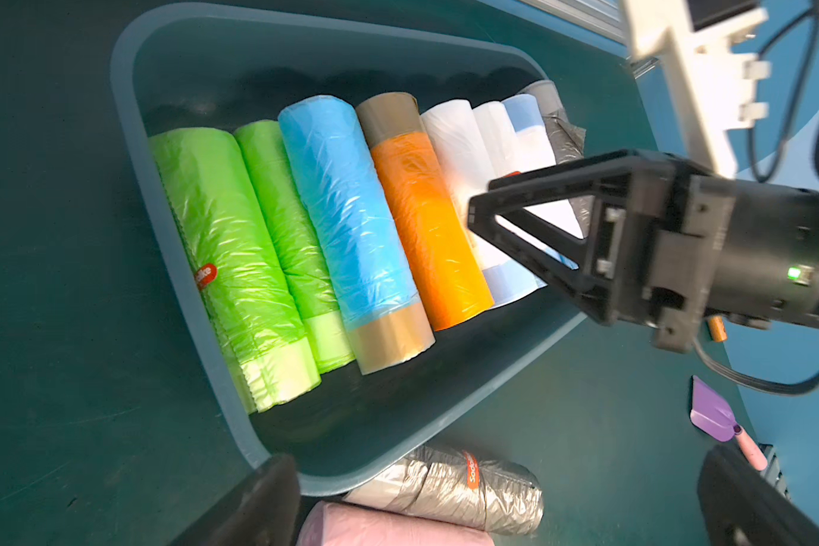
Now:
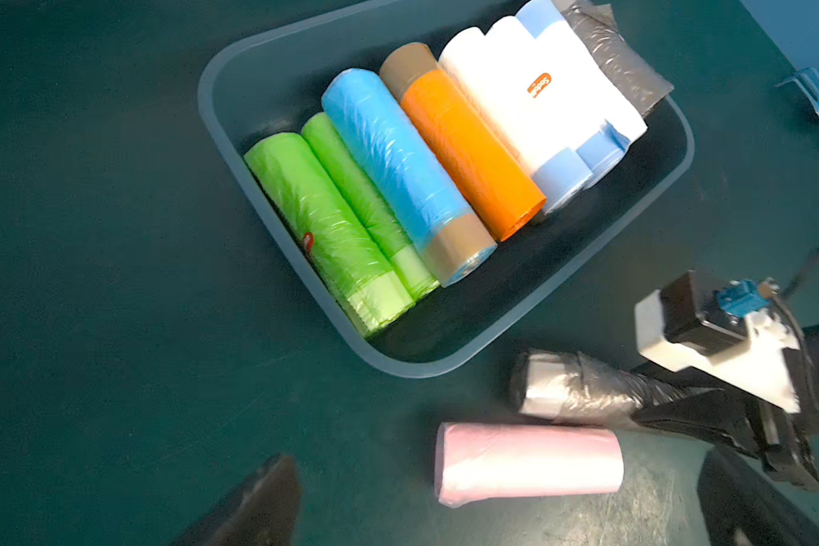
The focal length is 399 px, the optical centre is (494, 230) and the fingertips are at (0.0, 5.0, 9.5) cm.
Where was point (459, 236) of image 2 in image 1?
[402, 327]
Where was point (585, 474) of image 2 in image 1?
out of view
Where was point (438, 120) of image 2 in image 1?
[408, 186]
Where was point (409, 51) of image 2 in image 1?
[399, 101]
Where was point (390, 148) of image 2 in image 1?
[351, 204]
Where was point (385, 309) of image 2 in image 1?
[285, 386]
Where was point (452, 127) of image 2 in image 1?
[421, 199]
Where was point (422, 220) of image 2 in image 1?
[364, 297]
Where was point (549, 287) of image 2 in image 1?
[471, 402]
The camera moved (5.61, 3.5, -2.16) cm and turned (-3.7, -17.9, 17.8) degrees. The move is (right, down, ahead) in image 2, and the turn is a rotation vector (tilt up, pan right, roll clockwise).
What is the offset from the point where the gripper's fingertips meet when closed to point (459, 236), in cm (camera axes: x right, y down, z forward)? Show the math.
Match in image 1: (402, 327)
Lens distortion: small
With the camera's turn undone = (402, 327) rotated by (3.7, 17.9, -17.8) degrees = (556, 303)
Shift in x = 556 - 459 = 97 px
Pixels from centre = 556 - 494 = 62 px
Depth = (focal length · move right - pixels from centre · move ahead) / shift = (399 · 5.61 - 62 · (-2.16)) / 97 = (2238.39 - (-133.92)) / 97 = 2372.31 / 97 = 24.5 cm
Right of the camera = (x - centre x) · depth / focal length = (459 - 494) · 24.5 / 399 = -2.1 cm
Down from the camera = (y - centre y) · depth / focal length = (236 - 230) · 24.5 / 399 = 0.4 cm
Offset = (right, down, depth) - fingertips = (-2.1, 0.4, 24.5) - (0.0, 5.0, 9.5) = (-2.1, -4.6, 15.0) cm
Between the fingers? no
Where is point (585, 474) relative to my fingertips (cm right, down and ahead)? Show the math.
Match in image 1: out of view, so can't triangulate
Depth by eye ≈ 26.7 cm
Right of the camera ≈ 6.1 cm
Down from the camera ≈ 15.2 cm
Offset = (right, down, depth) - fingertips = (6.1, 15.2, 26.7) - (0.0, 5.0, 9.5) = (6.1, 10.2, 17.2) cm
Between the fingers? no
